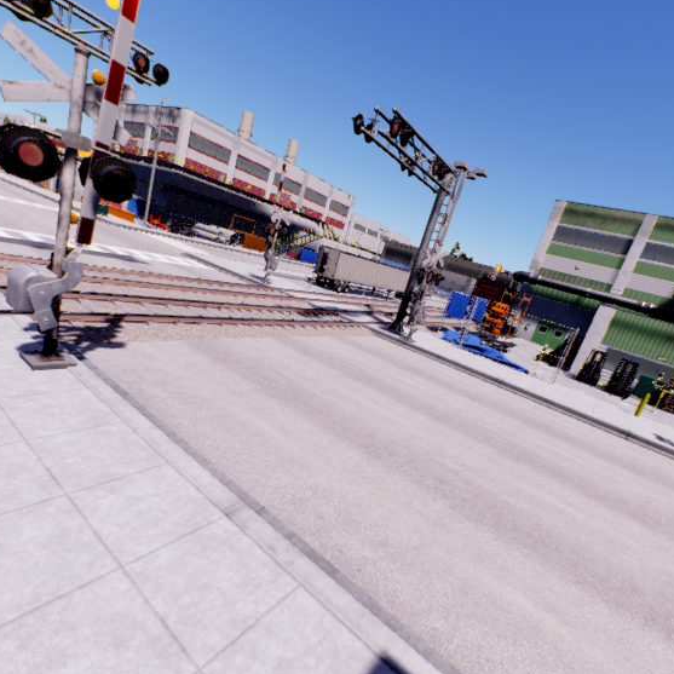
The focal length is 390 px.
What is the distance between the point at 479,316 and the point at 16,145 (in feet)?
110

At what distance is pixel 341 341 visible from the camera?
670 inches

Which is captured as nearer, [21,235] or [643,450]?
[643,450]

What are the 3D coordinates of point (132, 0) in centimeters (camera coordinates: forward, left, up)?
(630, 326, 534)

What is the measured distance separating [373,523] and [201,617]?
2.96 meters

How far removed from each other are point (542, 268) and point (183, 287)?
39.5m

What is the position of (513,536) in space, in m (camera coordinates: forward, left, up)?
(6.46, -2.98, -3.38)

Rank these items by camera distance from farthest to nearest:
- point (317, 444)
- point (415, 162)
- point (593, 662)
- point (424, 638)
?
point (415, 162) > point (317, 444) > point (593, 662) > point (424, 638)

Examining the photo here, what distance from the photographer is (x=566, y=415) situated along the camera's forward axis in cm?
1581

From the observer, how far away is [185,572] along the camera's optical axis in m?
3.75

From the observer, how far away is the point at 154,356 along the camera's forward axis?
31.0ft

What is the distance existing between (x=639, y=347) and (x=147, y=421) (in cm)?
3016

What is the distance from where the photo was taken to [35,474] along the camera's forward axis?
4407 mm

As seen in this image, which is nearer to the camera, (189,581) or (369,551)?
(189,581)

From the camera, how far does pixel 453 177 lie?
20.2 m

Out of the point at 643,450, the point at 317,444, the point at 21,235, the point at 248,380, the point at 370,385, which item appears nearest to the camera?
the point at 317,444

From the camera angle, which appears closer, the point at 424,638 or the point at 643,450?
the point at 424,638

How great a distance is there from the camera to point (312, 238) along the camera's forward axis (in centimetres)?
6927

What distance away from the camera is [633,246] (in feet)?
126

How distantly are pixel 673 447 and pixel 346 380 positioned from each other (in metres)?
13.1

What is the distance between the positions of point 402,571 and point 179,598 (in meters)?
2.82

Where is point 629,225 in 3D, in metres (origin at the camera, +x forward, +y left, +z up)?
(38.80, -28.75, 10.88)

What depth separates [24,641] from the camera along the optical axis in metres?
2.81
